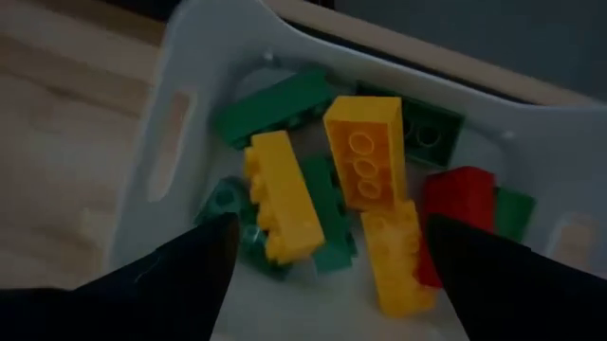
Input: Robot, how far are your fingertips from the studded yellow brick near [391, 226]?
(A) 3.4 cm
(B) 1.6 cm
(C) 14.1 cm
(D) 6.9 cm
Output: D
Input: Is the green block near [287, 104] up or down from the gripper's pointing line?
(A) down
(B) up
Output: B
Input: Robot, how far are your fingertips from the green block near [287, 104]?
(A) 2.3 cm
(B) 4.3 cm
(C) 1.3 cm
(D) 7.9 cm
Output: D
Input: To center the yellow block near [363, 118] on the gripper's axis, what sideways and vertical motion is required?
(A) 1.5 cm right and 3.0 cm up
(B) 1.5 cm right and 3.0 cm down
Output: A
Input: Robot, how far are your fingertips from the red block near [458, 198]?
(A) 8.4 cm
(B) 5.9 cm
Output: A
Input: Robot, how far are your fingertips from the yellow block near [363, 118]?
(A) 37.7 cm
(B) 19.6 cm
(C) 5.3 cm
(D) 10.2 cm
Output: C
